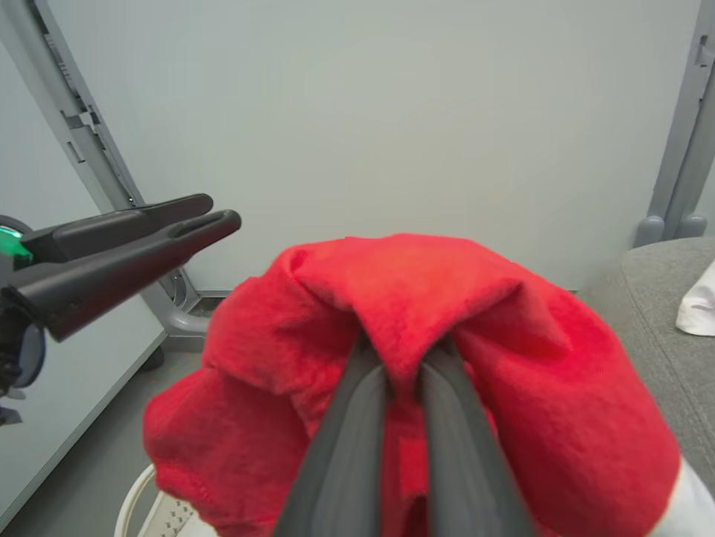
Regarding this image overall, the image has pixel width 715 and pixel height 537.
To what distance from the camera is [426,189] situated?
2.051ft

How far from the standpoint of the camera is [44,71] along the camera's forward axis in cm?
59.2

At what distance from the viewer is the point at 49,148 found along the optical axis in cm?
58.1

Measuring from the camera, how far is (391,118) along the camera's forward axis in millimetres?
572

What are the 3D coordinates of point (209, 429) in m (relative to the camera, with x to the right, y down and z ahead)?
(-0.046, 0.051, 0.119)

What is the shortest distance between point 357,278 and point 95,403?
0.748 meters

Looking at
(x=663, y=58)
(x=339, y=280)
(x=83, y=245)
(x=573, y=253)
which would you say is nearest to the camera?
(x=339, y=280)

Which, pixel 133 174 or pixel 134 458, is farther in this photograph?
pixel 133 174

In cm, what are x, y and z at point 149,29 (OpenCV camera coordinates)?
(-32.1, -36.9, 57.7)

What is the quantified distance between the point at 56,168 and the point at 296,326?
690mm

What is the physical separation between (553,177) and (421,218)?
23.0cm

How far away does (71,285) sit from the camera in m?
0.139

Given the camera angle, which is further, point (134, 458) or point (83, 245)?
point (134, 458)

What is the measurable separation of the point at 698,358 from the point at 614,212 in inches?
16.51

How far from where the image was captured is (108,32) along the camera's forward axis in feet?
1.949

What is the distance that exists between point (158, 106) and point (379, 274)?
2.358 feet

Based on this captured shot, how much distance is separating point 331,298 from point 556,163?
58.7 cm

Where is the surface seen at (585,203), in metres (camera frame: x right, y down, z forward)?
(0.380, -0.109, 0.571)

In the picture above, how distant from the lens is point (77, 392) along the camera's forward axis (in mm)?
619

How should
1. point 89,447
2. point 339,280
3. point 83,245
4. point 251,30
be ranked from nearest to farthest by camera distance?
point 339,280 < point 83,245 < point 251,30 < point 89,447

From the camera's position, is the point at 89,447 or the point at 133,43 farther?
the point at 89,447

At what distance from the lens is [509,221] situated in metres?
0.620

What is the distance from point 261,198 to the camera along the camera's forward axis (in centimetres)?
71.3
